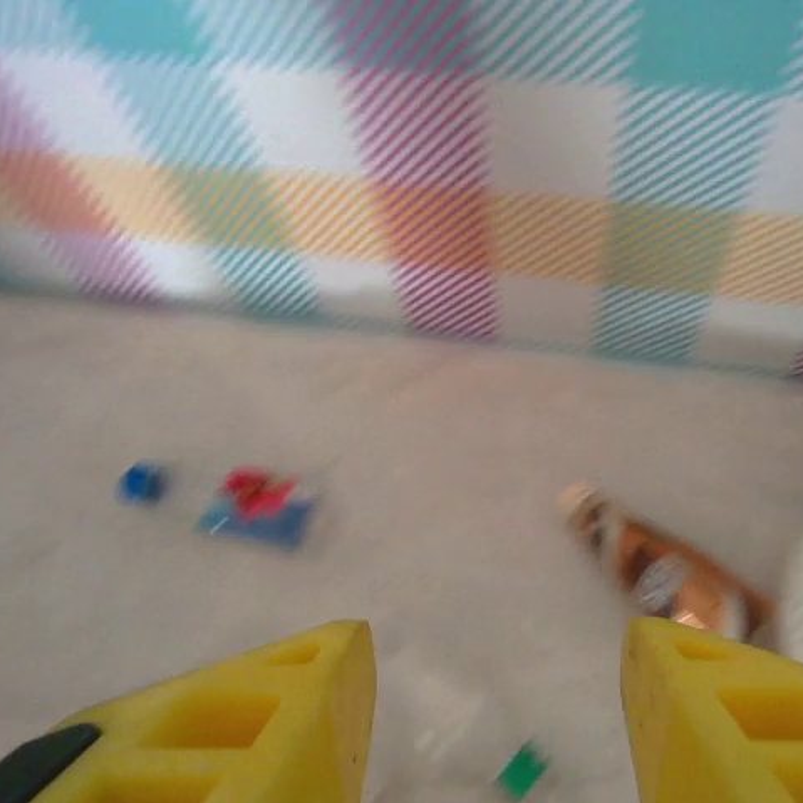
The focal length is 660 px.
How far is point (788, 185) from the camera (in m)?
0.420
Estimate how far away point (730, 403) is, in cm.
55.9
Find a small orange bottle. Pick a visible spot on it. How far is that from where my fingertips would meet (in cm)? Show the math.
Where the fingertips would meet: pixel (497, 653), depth: about 9.3 cm
Small orange bottle: pixel (674, 582), depth: about 43.2 cm
Forward = object depth - fingertip depth = 43.2 - 9.3 = 33.9 cm
Right of the fingertips: about 12.2 cm
Down from the fingertips: about 8.2 cm
Total distance = sqrt(forward^2 + right^2 + down^2) = sqrt(33.9^2 + 12.2^2 + 8.2^2) = 36.9 cm
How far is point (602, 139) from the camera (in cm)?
41.7
